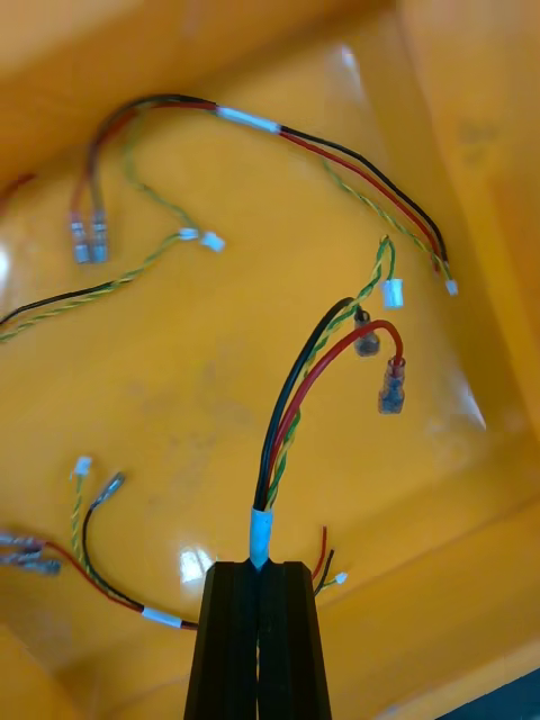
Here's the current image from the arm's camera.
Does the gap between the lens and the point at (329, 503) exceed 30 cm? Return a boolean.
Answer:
False
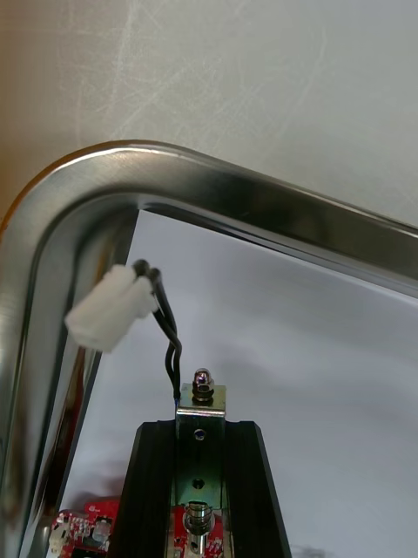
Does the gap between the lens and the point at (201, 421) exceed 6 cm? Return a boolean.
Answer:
True
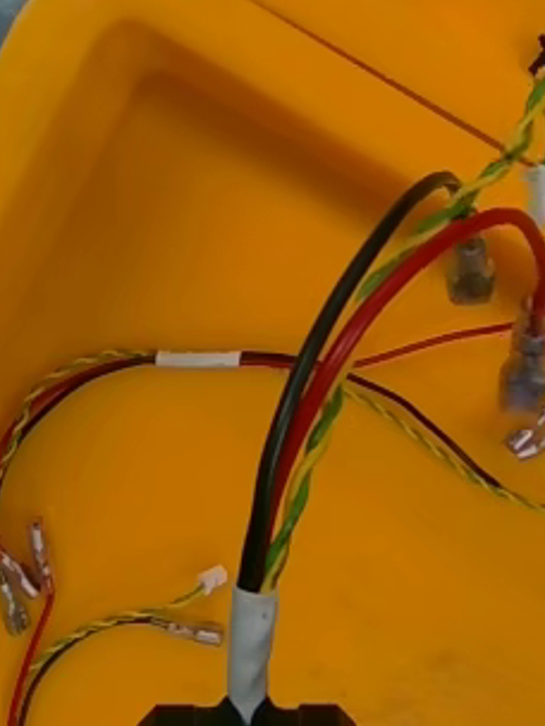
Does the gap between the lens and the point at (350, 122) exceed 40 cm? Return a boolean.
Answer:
False
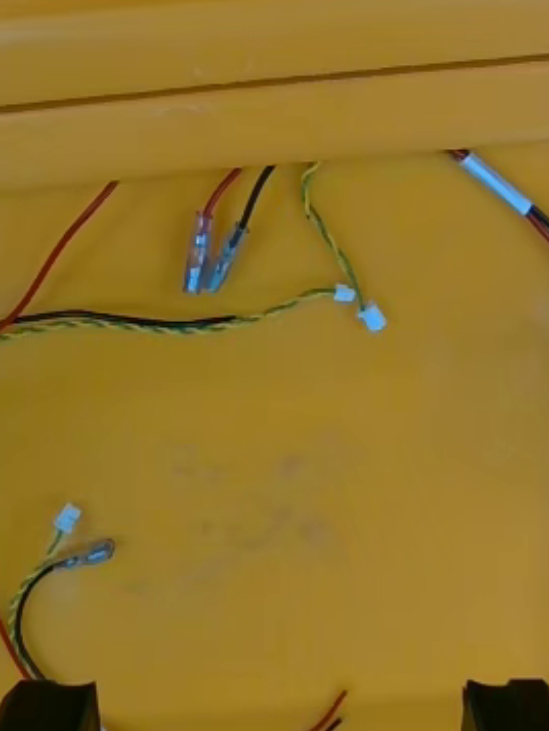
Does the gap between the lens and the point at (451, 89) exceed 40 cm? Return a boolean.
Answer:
False
